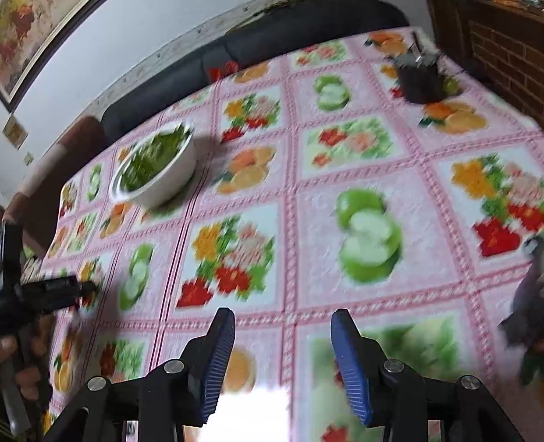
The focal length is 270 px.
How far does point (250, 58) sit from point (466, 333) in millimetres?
1361

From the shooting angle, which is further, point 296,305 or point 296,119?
point 296,119

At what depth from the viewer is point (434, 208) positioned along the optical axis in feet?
0.580

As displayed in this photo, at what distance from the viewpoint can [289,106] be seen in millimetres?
359

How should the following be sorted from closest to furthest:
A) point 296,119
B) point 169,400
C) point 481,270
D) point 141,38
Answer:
point 169,400 → point 481,270 → point 296,119 → point 141,38

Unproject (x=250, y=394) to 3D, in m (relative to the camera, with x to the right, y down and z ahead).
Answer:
(-0.015, 0.111, 0.148)

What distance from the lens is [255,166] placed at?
1.017 feet

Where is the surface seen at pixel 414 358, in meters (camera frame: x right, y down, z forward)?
(0.081, 0.076, 0.123)

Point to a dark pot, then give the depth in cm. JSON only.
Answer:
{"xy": [420, 75], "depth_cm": 24.1}

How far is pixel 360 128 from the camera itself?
0.281m

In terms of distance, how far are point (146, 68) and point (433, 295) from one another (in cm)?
184.9

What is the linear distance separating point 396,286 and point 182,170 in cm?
27.3

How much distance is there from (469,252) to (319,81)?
32.0cm

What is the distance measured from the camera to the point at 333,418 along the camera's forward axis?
0.119 m

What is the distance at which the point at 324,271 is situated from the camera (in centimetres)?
18.7

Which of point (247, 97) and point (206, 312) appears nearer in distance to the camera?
point (206, 312)

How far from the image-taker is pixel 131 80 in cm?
143.1

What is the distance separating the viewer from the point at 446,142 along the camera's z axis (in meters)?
0.207

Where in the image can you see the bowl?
(159,172)
